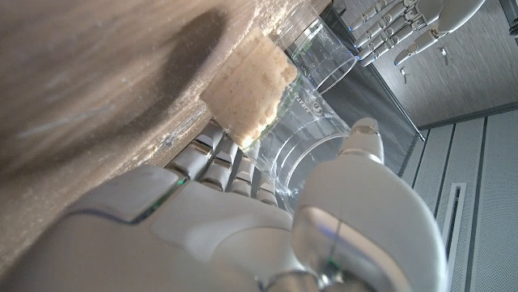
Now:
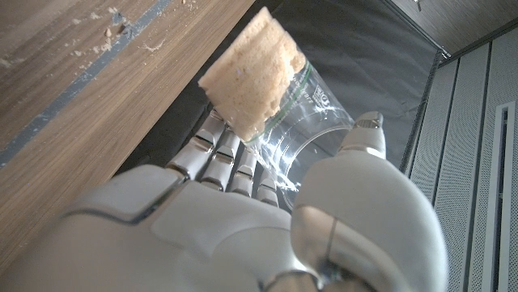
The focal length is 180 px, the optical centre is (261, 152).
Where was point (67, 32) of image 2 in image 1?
[128, 167]
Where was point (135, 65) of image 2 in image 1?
[166, 151]
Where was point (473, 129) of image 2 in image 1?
[432, 198]
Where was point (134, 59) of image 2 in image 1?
[167, 149]
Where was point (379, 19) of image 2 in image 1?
[374, 97]
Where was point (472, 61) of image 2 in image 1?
[439, 135]
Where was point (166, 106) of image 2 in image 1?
[174, 157]
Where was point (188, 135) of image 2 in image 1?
hidden
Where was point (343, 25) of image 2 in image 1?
[344, 98]
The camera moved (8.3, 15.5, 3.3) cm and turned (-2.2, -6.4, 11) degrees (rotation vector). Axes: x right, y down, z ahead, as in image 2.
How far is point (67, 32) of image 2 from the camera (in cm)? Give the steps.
In image 1: (128, 167)
Lens distortion: small, but non-square pixels can throw off triangulation
Estimated depth ~ 19.4 cm
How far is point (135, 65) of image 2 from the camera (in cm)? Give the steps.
In image 1: (166, 151)
Lens distortion: small, but non-square pixels can throw off triangulation
Estimated depth ~ 31.1 cm
